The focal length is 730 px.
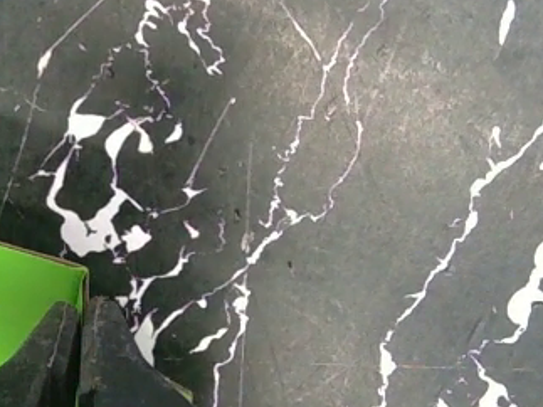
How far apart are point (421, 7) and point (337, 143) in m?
0.038

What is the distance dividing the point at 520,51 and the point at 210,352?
0.364ft

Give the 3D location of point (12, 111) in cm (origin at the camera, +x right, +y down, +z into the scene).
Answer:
(-6.9, -2.5, 18.8)

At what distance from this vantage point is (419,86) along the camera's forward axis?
0.197m

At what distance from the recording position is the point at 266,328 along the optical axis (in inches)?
8.13

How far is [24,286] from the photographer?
0.151m

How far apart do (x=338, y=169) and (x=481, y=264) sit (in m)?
0.046

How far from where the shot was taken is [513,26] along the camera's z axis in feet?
0.642

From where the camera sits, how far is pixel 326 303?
20.7 cm

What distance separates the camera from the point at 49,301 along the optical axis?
0.500ft

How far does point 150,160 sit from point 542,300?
4.35 inches

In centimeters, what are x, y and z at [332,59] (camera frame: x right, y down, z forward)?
(1.4, -3.6, 19.3)

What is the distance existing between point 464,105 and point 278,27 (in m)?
0.051

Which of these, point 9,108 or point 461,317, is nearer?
point 9,108

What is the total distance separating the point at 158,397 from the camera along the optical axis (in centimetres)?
9.0

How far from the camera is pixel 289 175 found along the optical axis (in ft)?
0.651

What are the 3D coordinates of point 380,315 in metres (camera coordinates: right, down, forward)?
(0.029, 0.031, 0.208)

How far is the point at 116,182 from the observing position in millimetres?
195

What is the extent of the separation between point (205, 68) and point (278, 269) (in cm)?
5.8
